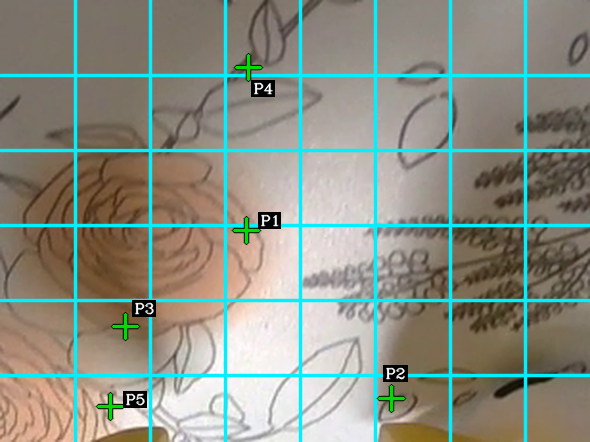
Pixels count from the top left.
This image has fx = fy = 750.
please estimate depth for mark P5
10.3 centimeters

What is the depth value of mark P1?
8.2 centimeters

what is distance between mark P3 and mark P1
2.2 centimeters

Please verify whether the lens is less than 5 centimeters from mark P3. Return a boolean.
False

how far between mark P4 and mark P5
5.6 centimeters

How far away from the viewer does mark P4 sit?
7.0 centimeters

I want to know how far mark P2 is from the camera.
9.9 centimeters

